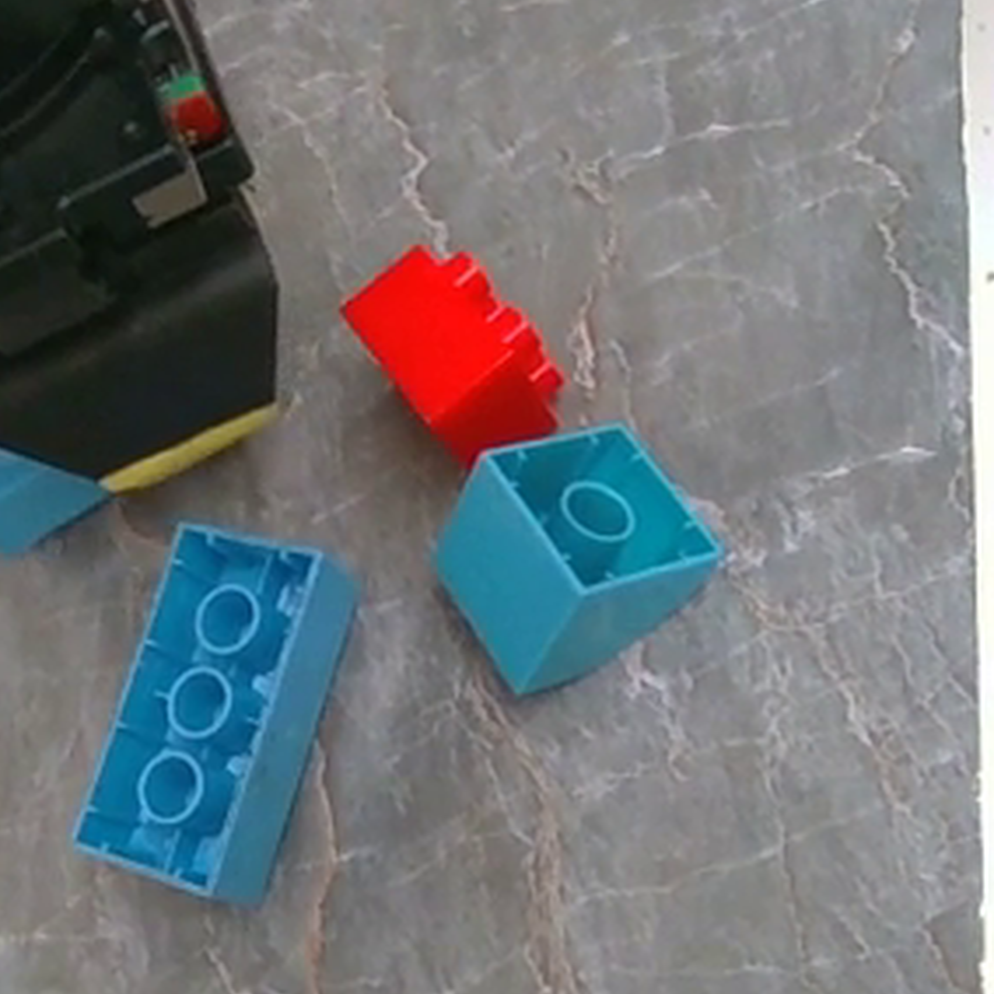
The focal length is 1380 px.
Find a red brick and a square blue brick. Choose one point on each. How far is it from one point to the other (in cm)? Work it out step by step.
Red brick: pixel (453, 358), depth ≈ 23.8 cm
Square blue brick: pixel (579, 554), depth ≈ 23.0 cm
Offset in the image plane ≈ 4.0 cm
Depth offset = 23.8 − 23.0 = 0.8 cm
Straight-line distance = √(offset in the image plane² + depth offset²) = √(4.0² + 0.8²) = 4.1 cm
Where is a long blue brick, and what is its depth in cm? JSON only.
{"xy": [215, 712], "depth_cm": 25.9}
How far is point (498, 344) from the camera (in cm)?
23.5
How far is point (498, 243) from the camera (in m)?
0.278
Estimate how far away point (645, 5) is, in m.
0.281
